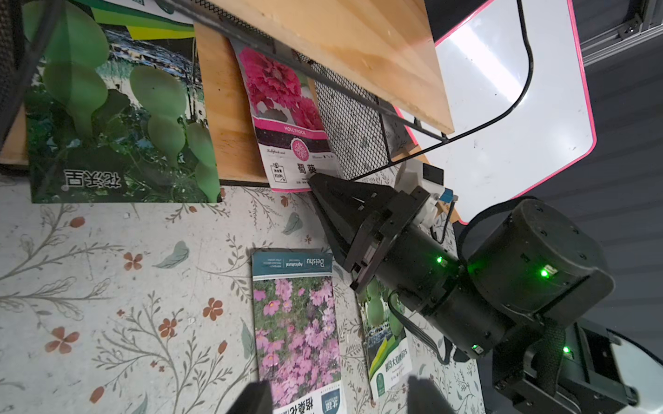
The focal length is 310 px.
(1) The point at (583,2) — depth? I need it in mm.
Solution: 609 millimetres.
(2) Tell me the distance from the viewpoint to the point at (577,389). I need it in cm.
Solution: 20.7 centimetres.
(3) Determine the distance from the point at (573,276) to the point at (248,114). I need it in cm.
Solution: 28.6 centimetres.
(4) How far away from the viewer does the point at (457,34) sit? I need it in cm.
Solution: 46.7 centimetres.
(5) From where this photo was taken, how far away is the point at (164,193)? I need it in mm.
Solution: 221 millimetres.
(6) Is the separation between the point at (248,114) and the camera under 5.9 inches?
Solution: No.
